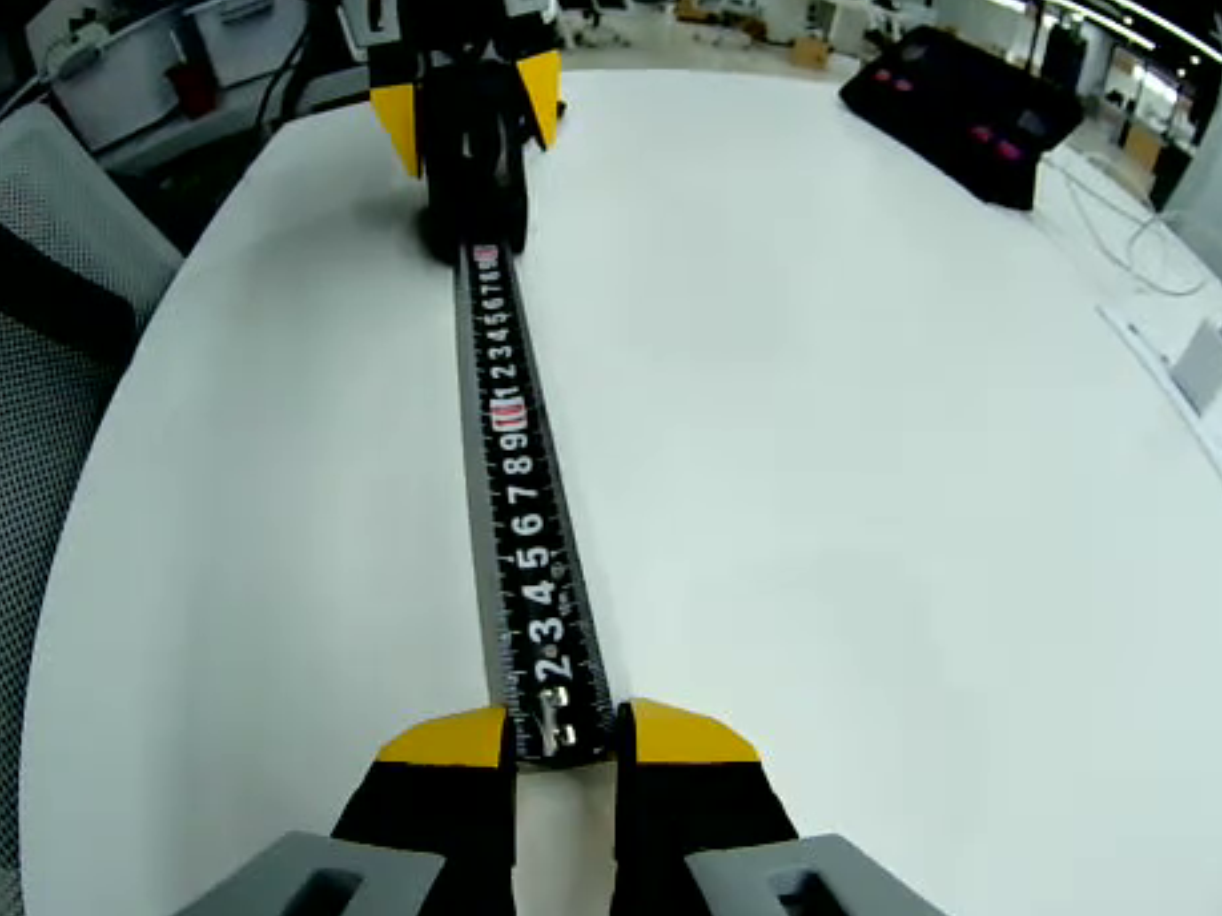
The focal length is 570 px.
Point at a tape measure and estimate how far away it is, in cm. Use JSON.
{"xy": [557, 701], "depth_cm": 11.8}
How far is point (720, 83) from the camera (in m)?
0.468
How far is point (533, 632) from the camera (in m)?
0.131
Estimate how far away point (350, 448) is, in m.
0.185
